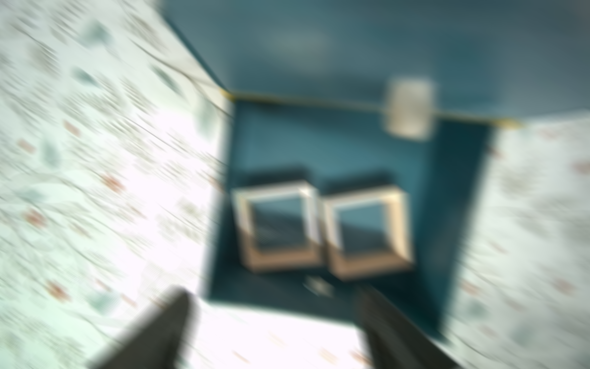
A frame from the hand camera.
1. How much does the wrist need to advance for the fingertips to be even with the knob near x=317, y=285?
About 6.2 cm, forward only.
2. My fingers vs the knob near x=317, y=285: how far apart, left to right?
It comes to 3.3 cm to the right.
